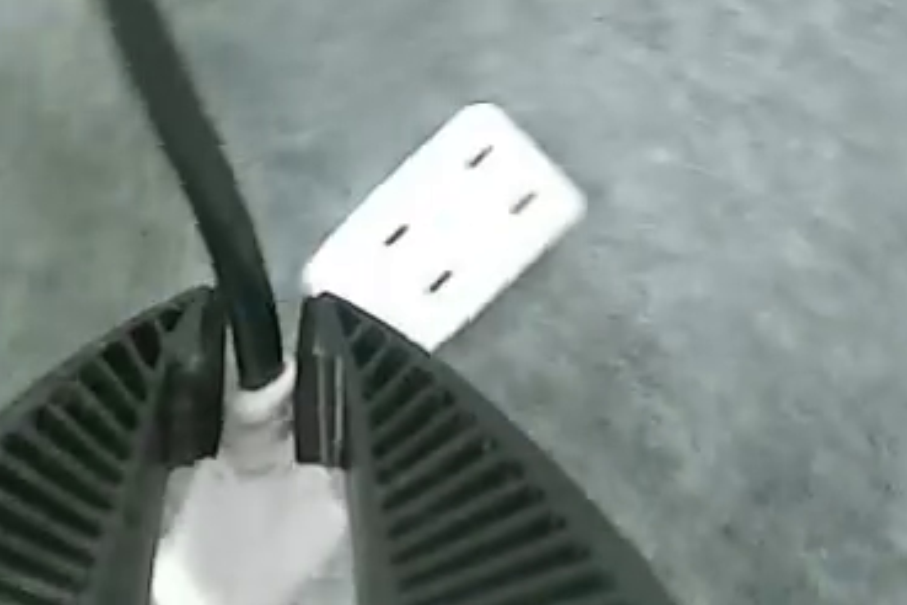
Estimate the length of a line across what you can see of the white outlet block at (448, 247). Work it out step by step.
Real size ~ 3.0 cm
Opposite edges: (386, 180), (495, 297)
Size in the image = sqrt((495 - 386)**2 + (297 - 180)**2) = 160 px
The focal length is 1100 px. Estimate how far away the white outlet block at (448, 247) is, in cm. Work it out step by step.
Depth = focal length * real size / size in the image = 1100 * 3.0 / 160 = 20.6 cm
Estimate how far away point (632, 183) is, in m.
0.24
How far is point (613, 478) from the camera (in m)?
0.22
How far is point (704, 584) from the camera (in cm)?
21.8
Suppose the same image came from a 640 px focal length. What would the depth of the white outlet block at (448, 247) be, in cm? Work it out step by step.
Depth = focal length * real size / size in the image = 640 * 3.0 / 160 = 12.0 cm
